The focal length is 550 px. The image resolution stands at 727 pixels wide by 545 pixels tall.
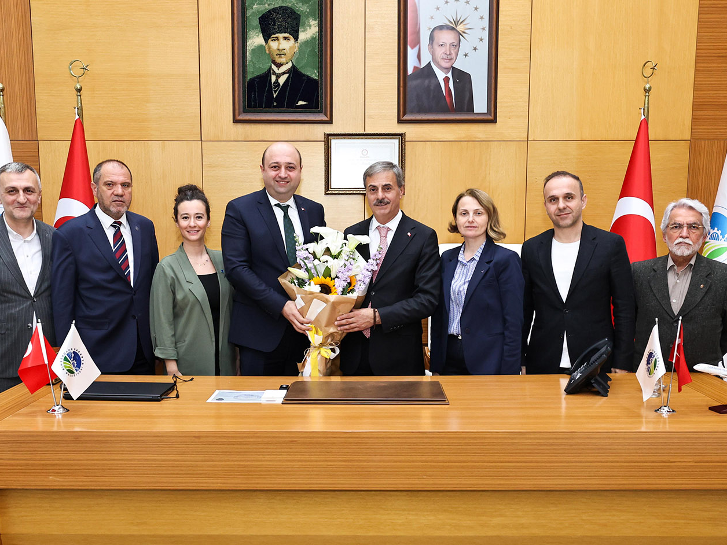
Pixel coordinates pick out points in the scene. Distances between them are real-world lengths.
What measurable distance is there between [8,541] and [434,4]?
12.6ft

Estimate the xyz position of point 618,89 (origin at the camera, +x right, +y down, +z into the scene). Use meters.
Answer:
(1.83, -1.31, 3.96)

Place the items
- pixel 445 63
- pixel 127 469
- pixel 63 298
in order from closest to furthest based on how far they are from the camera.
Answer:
pixel 127 469, pixel 63 298, pixel 445 63

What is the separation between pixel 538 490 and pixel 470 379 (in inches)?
22.0

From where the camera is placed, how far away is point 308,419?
5.12ft

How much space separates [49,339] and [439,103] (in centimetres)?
288

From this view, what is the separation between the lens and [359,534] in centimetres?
151

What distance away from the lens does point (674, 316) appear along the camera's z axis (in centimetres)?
242

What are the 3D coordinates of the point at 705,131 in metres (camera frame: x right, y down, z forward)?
(2.48, -1.02, 4.00)

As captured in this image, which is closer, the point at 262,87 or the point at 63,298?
the point at 63,298

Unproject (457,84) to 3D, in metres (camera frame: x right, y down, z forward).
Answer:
(0.67, -1.34, 3.92)

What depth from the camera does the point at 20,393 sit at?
1827 millimetres

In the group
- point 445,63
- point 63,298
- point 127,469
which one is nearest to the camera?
point 127,469

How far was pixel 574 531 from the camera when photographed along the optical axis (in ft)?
4.94

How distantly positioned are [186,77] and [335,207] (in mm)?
1399

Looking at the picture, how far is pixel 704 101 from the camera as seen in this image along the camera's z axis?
13.0ft

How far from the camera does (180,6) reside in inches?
151

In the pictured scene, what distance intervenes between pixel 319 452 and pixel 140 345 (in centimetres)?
156

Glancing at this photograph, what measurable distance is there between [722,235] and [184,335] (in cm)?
339

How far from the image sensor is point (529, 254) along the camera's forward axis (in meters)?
2.61

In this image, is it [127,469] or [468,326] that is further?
[468,326]

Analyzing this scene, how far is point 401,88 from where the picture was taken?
154 inches

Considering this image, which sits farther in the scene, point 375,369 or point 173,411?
point 375,369
